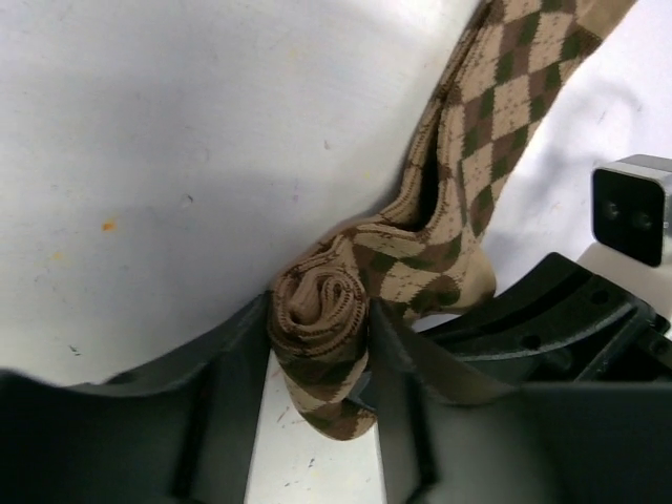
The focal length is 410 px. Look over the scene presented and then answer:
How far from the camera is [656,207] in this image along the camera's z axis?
0.175 metres

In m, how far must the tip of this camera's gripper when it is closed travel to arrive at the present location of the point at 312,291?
0.014

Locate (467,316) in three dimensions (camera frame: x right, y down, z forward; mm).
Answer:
(62, 29, 192)

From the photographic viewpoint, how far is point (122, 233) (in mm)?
110

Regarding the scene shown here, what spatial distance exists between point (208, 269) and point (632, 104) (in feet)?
1.021

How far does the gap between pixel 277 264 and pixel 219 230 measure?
0.027m

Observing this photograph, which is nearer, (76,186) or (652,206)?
(76,186)

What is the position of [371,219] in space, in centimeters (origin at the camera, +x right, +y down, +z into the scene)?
(1.4, -1.4, 16.1)

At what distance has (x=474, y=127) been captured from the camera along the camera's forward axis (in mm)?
168

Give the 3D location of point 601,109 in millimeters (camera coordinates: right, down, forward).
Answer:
(168, -92, 257)

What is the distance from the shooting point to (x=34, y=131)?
89 millimetres

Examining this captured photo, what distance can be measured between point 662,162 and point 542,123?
0.059 meters

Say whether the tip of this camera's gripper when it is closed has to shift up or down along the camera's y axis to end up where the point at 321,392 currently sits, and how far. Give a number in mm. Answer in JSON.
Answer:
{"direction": "down", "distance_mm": 32}

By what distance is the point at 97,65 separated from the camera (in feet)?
0.299

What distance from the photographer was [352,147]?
0.480 ft

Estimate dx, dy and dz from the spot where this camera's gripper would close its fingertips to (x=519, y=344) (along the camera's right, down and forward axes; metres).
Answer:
(0.082, 0.019, 0.019)

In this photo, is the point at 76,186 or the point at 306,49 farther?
the point at 306,49

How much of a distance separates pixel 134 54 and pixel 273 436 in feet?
0.530

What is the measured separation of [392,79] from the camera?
0.474ft

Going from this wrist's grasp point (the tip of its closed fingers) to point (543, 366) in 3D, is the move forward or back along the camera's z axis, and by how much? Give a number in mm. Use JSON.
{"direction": "forward", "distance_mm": 21}

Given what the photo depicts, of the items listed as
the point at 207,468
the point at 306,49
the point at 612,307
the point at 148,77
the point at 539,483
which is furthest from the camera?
the point at 612,307

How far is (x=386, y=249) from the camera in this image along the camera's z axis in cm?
16.2

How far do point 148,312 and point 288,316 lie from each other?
42 mm

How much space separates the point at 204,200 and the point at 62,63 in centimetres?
4.6

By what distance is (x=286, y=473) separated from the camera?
20.8cm

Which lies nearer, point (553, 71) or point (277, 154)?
point (277, 154)

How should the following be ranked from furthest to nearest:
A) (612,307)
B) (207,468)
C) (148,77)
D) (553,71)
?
(553,71) > (612,307) > (148,77) > (207,468)
